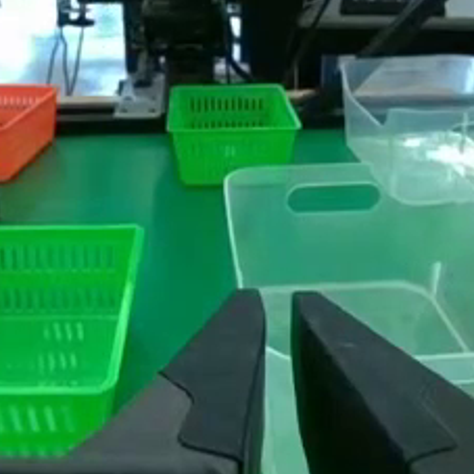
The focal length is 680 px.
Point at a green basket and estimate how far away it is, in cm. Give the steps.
Position in the image: (218, 140)
Edges: (172, 135), (295, 135)
Size in pixels = 295 - 172 = 123 px
Real size: about 10.1 cm
Depth = focal length * real size / size in pixels = 680 * 10.1 / 123 = 55.8 cm
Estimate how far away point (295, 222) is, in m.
0.419
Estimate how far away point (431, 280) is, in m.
0.421
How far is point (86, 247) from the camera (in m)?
0.396
